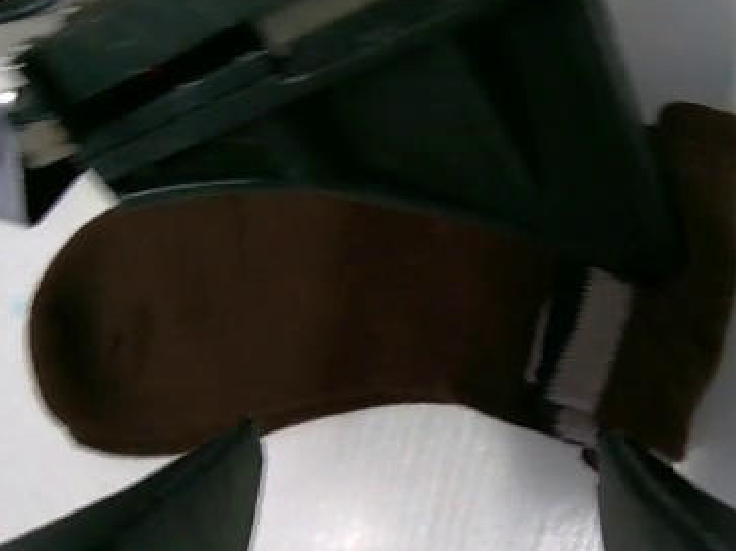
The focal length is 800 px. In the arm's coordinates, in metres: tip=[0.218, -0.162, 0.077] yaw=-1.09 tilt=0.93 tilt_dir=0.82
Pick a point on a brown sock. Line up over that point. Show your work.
Brown sock: pixel (189, 317)
Where the gripper would land: (533, 416)
Offset right in the picture ≈ -0.118 m
Offset up in the picture ≈ 0.025 m
Picture right, in the arm's axes = (cos(yaw), sin(yaw)) = (cos(-1.09), sin(-1.09)) = (0.462, -0.887)
Picture up, in the arm's axes = (-sin(yaw), cos(yaw)) = (0.887, 0.462)
Move = offset right × picture right + offset up × picture up = -0.118 × (0.462, -0.887) + 0.025 × (0.887, 0.462) = (-0.032, 0.116) m
New position = tip + move = (0.218, -0.162) + (-0.032, 0.116) = (0.186, -0.046) m
Length of the move = √((-0.032)² + 0.116²) = 0.120 m
Lined up already (within 0.02 m)? 0.120 ≥ 0.02, so no
